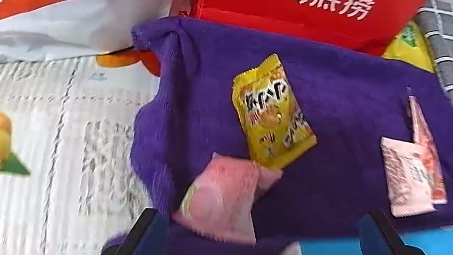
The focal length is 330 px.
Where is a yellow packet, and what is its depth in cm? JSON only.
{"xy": [272, 114], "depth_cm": 24.1}
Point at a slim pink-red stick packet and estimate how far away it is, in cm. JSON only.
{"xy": [426, 148], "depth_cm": 30.9}
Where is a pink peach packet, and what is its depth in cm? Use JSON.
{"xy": [221, 196], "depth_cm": 20.3}
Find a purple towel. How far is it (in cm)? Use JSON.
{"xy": [349, 90], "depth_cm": 34.7}
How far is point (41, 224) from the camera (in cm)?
17.6
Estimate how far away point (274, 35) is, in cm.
31.1
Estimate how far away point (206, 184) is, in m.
0.207
